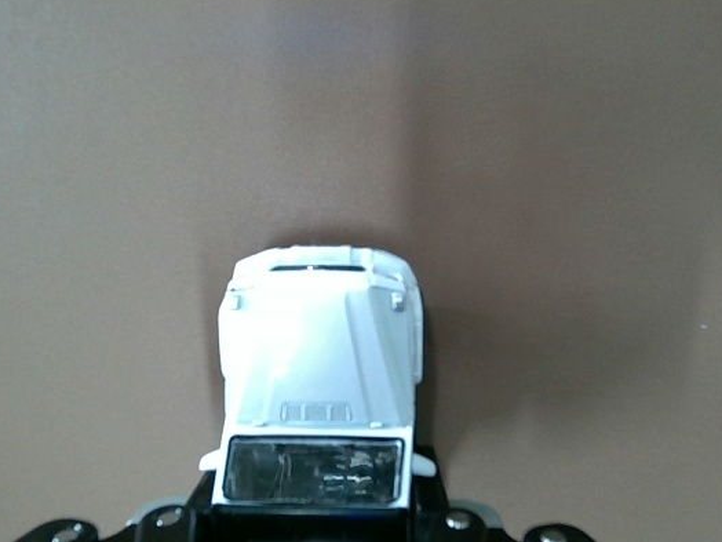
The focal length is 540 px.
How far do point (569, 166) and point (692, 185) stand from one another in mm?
34

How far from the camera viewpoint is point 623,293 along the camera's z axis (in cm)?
15.2

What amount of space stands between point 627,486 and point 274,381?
0.383ft

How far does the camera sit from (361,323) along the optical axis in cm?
12.1

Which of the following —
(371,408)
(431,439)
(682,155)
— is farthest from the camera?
(431,439)

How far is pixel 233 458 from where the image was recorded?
11.9 centimetres

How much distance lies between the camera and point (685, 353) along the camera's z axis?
0.153 m

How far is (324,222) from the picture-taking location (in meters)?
0.156

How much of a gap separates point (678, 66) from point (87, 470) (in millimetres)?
216

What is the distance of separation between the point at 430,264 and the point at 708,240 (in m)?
0.078

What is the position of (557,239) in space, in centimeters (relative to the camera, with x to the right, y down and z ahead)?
(5.6, -0.9, 15.1)

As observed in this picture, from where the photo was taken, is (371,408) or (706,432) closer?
(371,408)

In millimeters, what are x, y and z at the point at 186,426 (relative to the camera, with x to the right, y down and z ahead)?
(-56, 50, 171)

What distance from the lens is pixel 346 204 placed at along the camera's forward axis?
15.4 centimetres

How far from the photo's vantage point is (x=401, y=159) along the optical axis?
150mm

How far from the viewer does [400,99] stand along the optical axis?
5.80 inches

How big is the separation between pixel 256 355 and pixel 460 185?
2.88 inches

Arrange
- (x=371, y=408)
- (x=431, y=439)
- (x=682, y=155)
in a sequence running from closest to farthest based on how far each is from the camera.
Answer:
1. (x=371, y=408)
2. (x=682, y=155)
3. (x=431, y=439)

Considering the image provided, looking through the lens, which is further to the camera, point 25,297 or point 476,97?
point 25,297

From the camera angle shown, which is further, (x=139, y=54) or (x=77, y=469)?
(x=77, y=469)

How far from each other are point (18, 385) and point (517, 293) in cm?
16.2

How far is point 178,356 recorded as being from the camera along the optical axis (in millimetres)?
166

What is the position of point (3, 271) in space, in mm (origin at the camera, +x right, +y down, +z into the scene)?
(-113, 0, 168)
